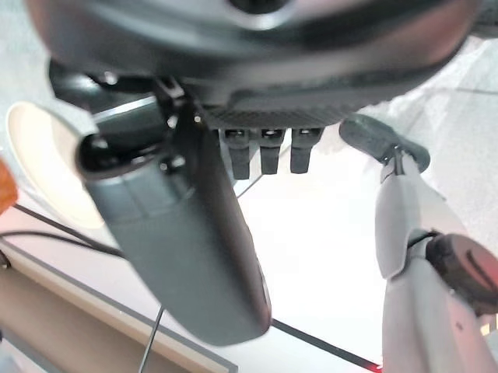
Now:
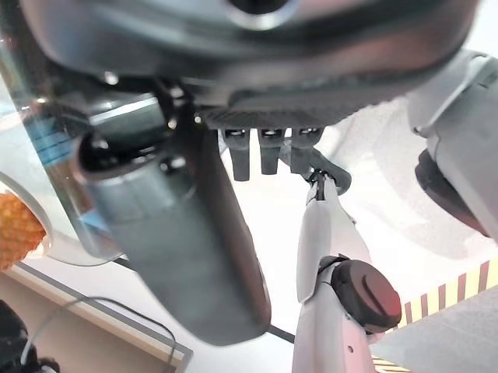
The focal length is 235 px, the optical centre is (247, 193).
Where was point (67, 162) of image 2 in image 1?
hidden
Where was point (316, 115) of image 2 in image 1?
on the gripper
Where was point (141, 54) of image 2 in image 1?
on the gripper
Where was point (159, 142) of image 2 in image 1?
on the gripper
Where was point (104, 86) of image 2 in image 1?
on the gripper
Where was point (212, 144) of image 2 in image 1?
on the gripper
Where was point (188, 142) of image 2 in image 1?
on the gripper
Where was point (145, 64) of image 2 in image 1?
on the gripper
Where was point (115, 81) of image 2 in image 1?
on the gripper
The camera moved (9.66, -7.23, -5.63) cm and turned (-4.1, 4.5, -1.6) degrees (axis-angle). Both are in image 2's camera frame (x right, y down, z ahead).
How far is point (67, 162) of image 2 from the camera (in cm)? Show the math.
Match in image 1: hidden, so can't triangulate
Depth by eye: about 25.0 cm
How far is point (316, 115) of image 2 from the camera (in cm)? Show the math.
Match in image 1: it moves with the camera, so can't triangulate
Depth by eye: about 7.8 cm
